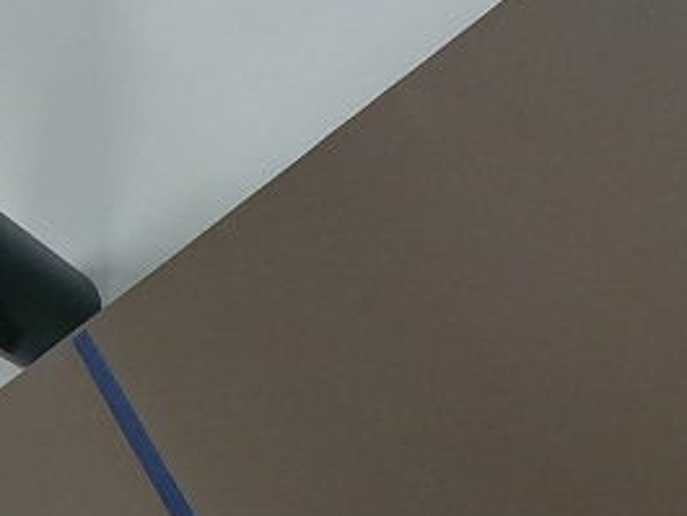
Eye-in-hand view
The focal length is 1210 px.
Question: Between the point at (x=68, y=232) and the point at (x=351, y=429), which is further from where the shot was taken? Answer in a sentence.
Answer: My answer is the point at (x=68, y=232).

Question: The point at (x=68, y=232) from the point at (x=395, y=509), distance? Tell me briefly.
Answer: Close to 0.369 m.

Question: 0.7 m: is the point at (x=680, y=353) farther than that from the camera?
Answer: No

